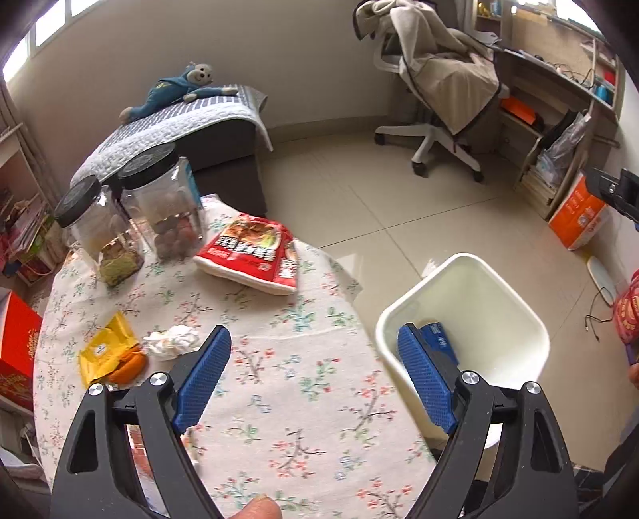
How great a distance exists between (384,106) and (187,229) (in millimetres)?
1331

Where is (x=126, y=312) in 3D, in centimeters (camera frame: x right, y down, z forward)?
(-27.9, 7.2, 28.2)

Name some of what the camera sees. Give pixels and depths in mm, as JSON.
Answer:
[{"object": "floral tablecloth", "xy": [280, 383], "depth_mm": 233}]

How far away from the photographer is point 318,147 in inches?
43.19

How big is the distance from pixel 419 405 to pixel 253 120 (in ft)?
1.982

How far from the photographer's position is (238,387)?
23.0 centimetres

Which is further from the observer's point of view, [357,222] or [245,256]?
[357,222]

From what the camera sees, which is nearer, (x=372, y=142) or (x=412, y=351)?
(x=412, y=351)

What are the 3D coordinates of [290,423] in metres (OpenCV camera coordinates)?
(-0.024, 0.157, 0.207)

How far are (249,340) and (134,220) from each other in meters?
0.230

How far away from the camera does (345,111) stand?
1130 millimetres

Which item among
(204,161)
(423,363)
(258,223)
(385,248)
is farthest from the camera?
(385,248)

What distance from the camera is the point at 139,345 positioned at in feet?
0.831

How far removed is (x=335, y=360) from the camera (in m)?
0.247

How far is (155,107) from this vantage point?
0.572 meters

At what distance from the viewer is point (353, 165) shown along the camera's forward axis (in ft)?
3.214

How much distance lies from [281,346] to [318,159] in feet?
3.094

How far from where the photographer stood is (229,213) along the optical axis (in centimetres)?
40.4
